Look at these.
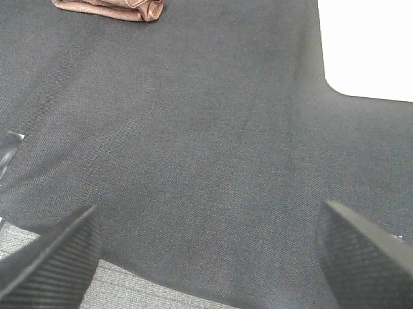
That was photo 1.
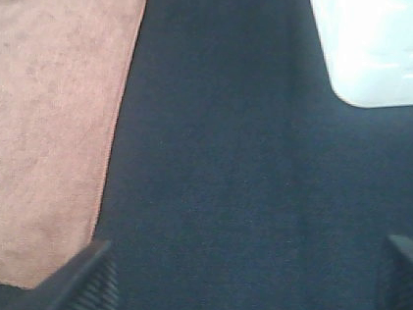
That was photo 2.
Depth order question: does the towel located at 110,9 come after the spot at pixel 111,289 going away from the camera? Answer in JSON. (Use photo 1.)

{"answer": true}

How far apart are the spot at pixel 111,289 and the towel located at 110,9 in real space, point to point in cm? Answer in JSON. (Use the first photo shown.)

{"answer_cm": 41.8}

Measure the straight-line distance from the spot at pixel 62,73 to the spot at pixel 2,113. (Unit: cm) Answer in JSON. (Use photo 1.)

{"answer_cm": 9.2}

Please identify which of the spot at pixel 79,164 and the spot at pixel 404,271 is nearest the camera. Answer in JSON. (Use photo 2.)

{"answer": "spot at pixel 404,271"}

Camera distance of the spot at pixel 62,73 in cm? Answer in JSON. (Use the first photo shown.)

{"answer_cm": 45.3}

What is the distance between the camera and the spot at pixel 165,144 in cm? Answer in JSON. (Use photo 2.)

{"answer_cm": 45.1}

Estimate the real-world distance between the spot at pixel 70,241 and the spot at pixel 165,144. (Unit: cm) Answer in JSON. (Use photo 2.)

{"answer_cm": 11.4}

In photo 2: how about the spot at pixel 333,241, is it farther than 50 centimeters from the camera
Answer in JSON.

{"answer": false}

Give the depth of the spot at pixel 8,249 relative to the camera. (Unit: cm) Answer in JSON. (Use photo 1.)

{"answer_cm": 32.6}

